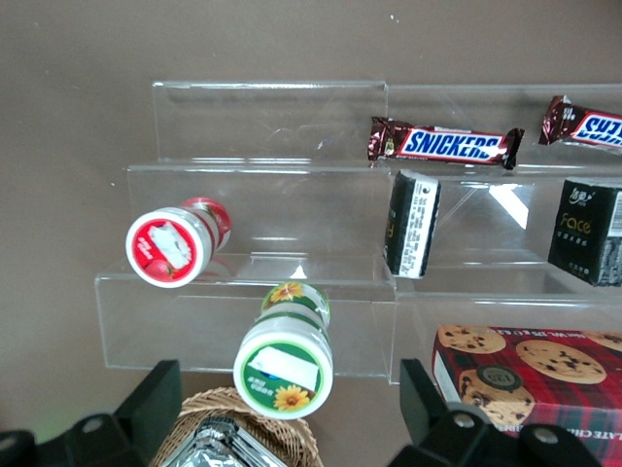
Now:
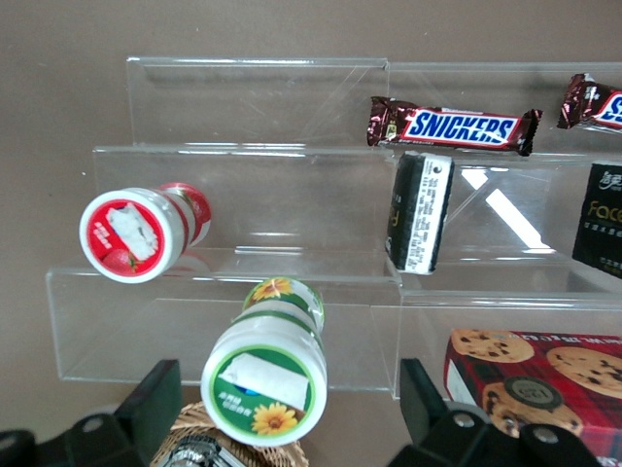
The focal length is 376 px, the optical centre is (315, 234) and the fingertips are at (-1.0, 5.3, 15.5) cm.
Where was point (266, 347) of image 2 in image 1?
[284, 342]
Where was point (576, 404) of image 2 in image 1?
[532, 386]
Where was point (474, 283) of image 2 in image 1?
[460, 285]
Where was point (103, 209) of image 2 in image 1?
[146, 227]
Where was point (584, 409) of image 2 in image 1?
[538, 390]
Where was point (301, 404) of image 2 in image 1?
[313, 386]
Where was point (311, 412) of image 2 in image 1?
[320, 392]
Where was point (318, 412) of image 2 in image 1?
[325, 393]
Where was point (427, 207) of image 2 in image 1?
[417, 222]
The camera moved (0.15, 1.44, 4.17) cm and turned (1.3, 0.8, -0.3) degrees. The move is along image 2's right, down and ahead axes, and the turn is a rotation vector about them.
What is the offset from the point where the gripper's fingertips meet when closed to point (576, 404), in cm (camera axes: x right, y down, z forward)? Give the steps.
Same point in image 1: (532, 386)
Lens distortion: small
With the camera's turn undone = (532, 386) rotated by (-1.3, -0.8, 0.3) degrees = (526, 396)
Parallax in x = 526 − 576 = -50 px
Pixels from centre = 526 − 315 = 211 px
Depth = (focal length × move right − pixels from centre × move ahead) / parallax = (376 × 0.15 − 211 × 4.17) / (-50) = (56.4 − 879.87) / (-50) = -823.47 / (-50) = 16.5 cm
Right of the camera ≈ 11.6 cm
Down from the camera ≈ 7.6 cm
From the fingertips = (right, down, depth) − fingertips = (11.6, 7.6, 16.5) − (-1.0, 5.3, 15.5) = (12.6, 2.3, 1.0) cm
Between the fingers? no
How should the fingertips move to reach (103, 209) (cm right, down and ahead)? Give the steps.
Same point in image 1: (146, 227)
Lens distortion: small
With the camera's turn undone = (146, 227) rotated by (-1.3, -0.8, 0.3) degrees = (140, 235)
Parallax in x = 140 − 103 = 37 px
Pixels from centre = 140 − 315 = -175 px
Depth = (focal length × move right − pixels from centre × move ahead) / parallax = (376 × 0.15 − (-175) × 4.17) / 37 = (56.4 − (-729.75)) / 37 = 786.15 / 37 = 21.2 cm
Right of the camera = (x − centre x) × depth / focal length = (103 − 315) × 21.2 / 376 = -12.0 cm
Down from the camera = (y − centre y) × depth / focal length = (209 − 234) × 21.2 / 376 = -1.4 cm
From the fingertips = (right, down, depth) − fingertips = (-12.0, -1.4, 21.2) − (-1.0, 5.3, 15.5) = (-11.0, -6.7, 5.7) cm
Between the fingers? no
